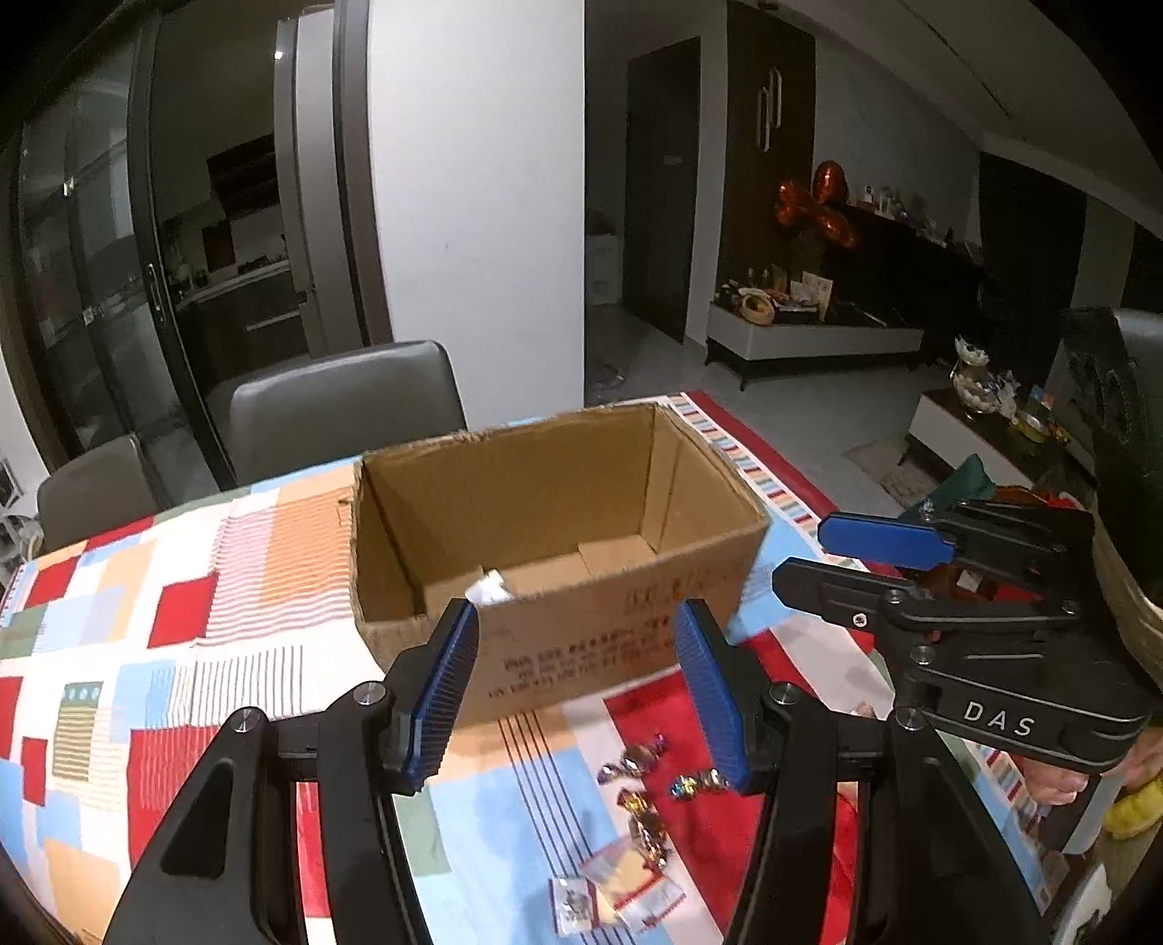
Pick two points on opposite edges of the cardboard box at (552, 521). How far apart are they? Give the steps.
Physical size ≈ 19.5 cm
Endpoints: (532, 424), (587, 692)
Apparent size = sqrt((587 - 532)^2 + (692 - 424)^2) = 274 px
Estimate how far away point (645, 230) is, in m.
2.77
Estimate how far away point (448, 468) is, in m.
0.31
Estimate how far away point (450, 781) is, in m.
0.26
